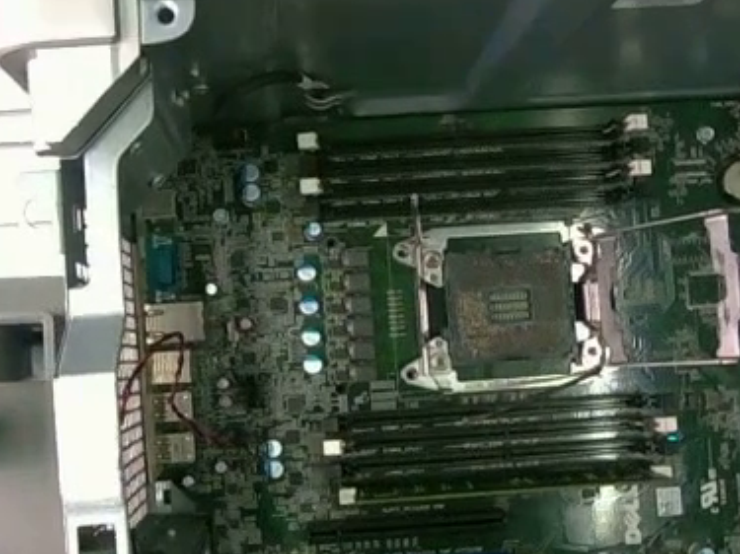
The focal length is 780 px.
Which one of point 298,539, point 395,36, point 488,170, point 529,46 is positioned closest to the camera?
point 395,36

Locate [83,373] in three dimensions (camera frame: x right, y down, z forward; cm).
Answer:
(-7.5, 2.5, 19.8)

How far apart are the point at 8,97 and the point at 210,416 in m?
0.18

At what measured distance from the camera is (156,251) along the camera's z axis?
345 mm

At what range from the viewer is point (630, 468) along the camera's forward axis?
14.12 inches

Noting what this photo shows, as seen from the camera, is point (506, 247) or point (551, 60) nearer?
point (551, 60)

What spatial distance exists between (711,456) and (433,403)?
13.2 cm

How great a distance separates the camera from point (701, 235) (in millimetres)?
380

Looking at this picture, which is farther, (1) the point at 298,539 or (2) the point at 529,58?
(1) the point at 298,539

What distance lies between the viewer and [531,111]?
1.232ft

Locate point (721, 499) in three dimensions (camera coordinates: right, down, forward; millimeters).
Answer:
(162, 104, 368)

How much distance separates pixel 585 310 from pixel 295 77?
167mm

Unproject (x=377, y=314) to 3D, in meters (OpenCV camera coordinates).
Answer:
(0.003, 0.018, 0.359)

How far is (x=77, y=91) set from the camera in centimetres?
20.8

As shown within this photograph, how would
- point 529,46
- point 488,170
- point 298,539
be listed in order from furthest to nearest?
point 488,170 → point 298,539 → point 529,46

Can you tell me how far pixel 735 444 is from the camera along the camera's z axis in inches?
14.64

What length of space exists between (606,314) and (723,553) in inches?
4.92

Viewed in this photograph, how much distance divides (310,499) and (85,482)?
0.17 meters

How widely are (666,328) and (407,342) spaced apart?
0.12 metres

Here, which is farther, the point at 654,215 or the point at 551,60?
the point at 654,215

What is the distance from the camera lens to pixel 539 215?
0.37 m

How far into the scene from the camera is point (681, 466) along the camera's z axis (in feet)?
1.21

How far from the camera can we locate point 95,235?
21.7cm
